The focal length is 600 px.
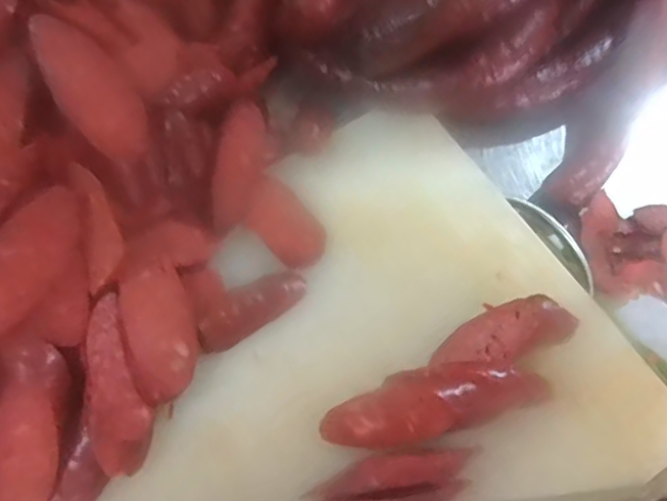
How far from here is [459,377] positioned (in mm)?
335

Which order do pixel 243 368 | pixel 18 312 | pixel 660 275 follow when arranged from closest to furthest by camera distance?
1. pixel 18 312
2. pixel 243 368
3. pixel 660 275

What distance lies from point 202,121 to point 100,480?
217 mm

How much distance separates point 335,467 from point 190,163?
0.202m

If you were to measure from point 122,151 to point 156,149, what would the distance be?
2.1cm

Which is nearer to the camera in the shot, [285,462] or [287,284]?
[285,462]

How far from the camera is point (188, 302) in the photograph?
14.13 inches

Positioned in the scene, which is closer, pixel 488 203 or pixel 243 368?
pixel 243 368

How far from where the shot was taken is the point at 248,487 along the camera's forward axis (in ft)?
1.106

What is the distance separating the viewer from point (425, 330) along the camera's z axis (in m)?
0.376

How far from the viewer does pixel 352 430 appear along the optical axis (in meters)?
0.339

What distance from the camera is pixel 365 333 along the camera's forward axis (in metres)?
0.377

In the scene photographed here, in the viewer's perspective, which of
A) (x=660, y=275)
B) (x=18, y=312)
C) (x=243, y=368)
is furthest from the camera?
(x=660, y=275)

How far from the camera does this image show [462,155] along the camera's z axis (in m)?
0.416

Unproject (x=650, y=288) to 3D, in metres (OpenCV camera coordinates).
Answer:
(0.218, 0.026, 0.412)

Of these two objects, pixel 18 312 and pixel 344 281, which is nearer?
pixel 18 312

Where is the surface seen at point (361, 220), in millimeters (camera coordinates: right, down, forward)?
(18, -20, 398)

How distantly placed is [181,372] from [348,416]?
0.327 ft

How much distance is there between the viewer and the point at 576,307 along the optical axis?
376 mm

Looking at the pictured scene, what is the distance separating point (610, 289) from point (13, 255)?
367 mm

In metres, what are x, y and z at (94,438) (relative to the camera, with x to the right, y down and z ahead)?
(-0.129, 0.101, 0.319)

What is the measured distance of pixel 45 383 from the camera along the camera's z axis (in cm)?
32.4

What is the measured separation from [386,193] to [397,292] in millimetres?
68
